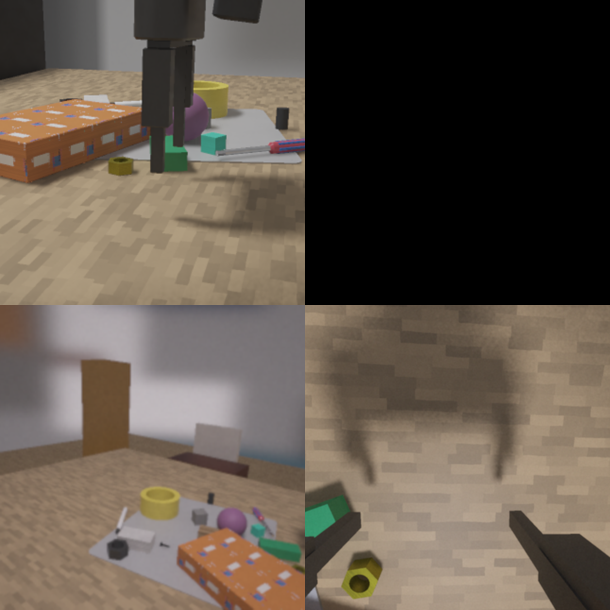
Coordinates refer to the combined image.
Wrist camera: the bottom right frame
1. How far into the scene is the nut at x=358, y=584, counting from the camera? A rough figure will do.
It's roughly 16 centimeters from the lens.
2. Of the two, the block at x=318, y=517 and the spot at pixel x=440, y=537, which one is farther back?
The spot at pixel x=440, y=537 is farther.
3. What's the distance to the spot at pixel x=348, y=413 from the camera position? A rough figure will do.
Approximately 15 centimeters.
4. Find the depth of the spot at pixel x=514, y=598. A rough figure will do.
About 18 centimeters.
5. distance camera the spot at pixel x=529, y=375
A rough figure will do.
Approximately 16 centimeters.
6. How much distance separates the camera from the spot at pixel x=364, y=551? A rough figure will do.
I'd say 17 centimeters.
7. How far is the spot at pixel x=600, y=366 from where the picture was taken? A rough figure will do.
The spot at pixel x=600, y=366 sits about 16 centimeters away.
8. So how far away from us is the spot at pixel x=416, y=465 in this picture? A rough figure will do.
About 16 centimeters from the camera.
